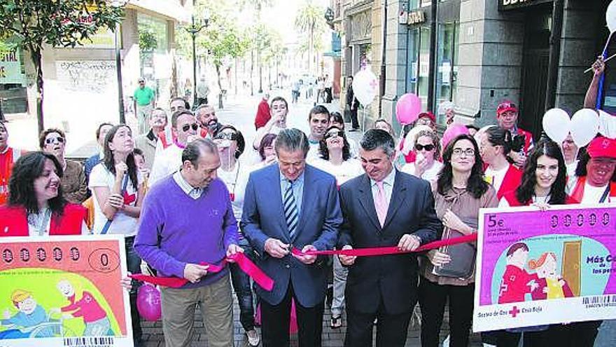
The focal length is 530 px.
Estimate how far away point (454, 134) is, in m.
6.676
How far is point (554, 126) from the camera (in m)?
5.352
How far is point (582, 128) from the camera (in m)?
5.199
